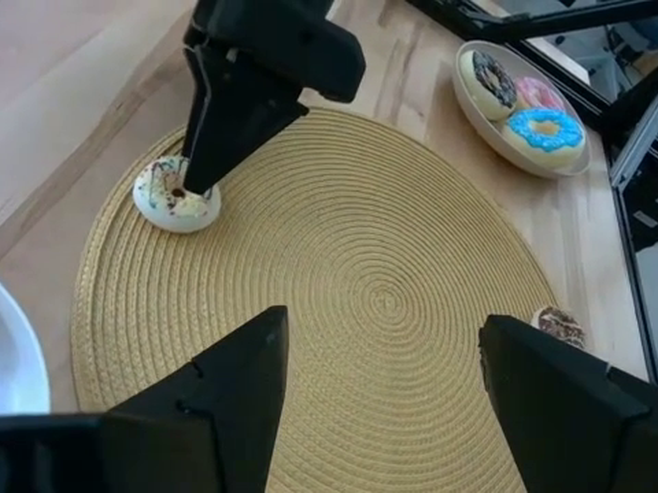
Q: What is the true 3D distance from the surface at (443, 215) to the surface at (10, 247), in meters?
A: 0.300 meters or so.
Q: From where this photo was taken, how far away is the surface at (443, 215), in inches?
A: About 14.9 inches from the camera.
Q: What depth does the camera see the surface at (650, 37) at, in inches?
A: About 109.5 inches.
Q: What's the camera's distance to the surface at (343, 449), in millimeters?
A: Depth: 243 millimeters.
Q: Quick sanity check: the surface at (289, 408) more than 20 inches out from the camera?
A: nope
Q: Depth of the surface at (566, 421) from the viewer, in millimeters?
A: I'd estimate 70 millimeters.
